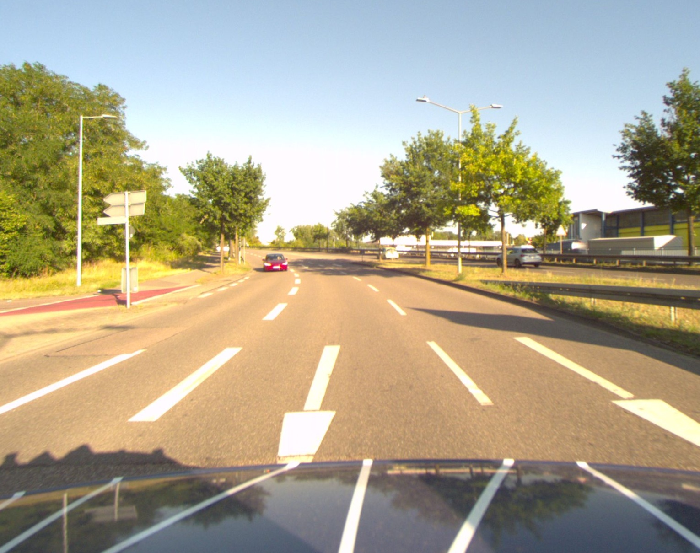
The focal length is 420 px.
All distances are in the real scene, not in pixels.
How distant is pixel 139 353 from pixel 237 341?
1.68 metres

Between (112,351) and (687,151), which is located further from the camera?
(687,151)

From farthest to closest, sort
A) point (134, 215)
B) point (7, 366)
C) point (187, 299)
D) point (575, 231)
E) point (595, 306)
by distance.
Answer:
point (575, 231) → point (187, 299) → point (134, 215) → point (595, 306) → point (7, 366)

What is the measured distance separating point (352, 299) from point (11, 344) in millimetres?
9003

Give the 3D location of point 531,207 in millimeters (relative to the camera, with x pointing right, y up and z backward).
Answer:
(7855, 2964, -17402)

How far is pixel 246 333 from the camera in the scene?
29.9ft

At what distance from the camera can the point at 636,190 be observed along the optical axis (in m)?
22.2

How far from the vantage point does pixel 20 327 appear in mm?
10404

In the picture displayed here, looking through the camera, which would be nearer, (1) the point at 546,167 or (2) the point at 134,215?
(2) the point at 134,215

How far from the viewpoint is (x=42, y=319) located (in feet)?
38.2

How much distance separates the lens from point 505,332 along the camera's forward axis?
8082mm

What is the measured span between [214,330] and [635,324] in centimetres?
849

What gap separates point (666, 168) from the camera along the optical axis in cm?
1976

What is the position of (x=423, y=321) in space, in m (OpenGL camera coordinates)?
(1.74, -1.03, -9.62)

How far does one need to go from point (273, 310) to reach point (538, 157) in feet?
50.5

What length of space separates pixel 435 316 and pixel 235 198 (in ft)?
61.4

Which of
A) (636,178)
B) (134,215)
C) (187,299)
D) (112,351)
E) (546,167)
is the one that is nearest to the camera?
(112,351)

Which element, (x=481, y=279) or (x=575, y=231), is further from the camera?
(x=575, y=231)

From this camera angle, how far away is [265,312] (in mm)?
12033

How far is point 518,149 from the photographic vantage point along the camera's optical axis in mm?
17854

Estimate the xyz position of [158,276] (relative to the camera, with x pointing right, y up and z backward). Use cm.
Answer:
(-1217, 8, -2735)

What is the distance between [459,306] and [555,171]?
10.8 metres

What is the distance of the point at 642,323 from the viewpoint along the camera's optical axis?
7403 mm
